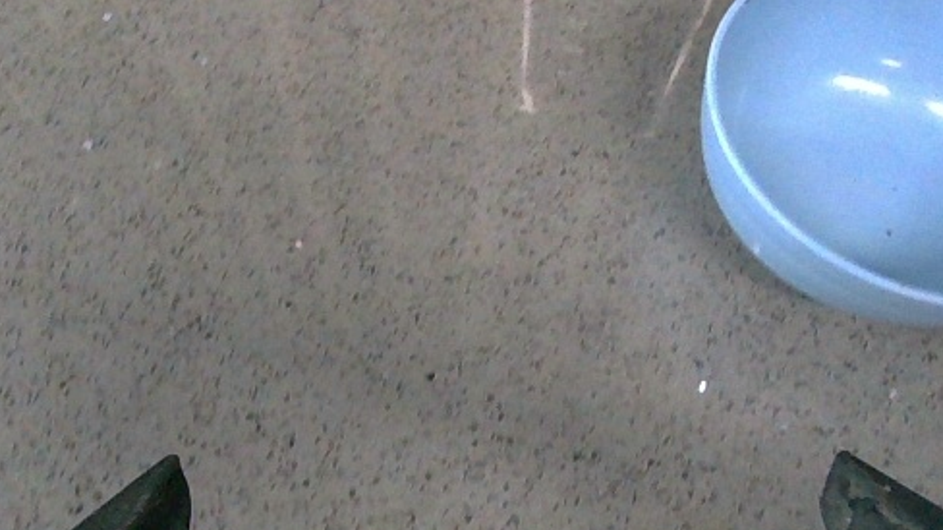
Left of the end effector or right of it, where's the blue bowl near (889, 134)?
1) left
2) right
Answer:
2)
What distance along the pointing axis separates the jaws from the blue bowl near (889, 134)?
1) 20.5cm
2) 13.1cm
3) 8.4cm
4) 5.4cm
Answer:
1)
